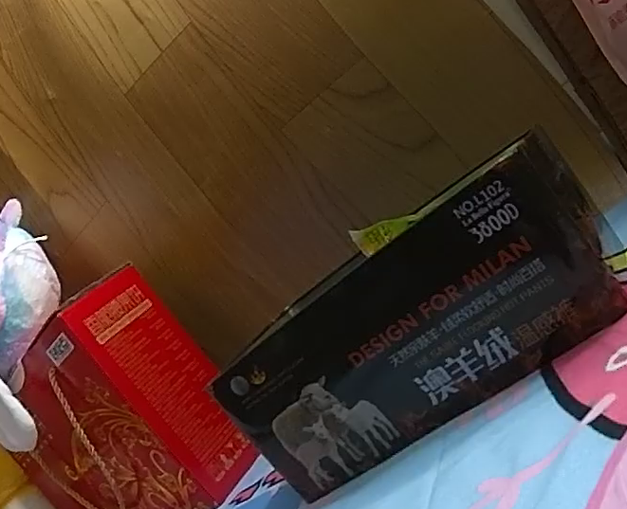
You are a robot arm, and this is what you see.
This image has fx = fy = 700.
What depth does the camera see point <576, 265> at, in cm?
27.9
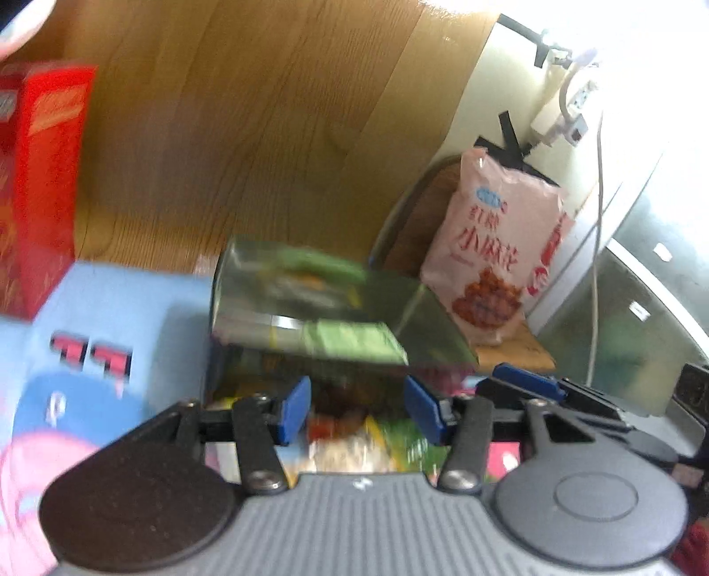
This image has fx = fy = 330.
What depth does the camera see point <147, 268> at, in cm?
28.7
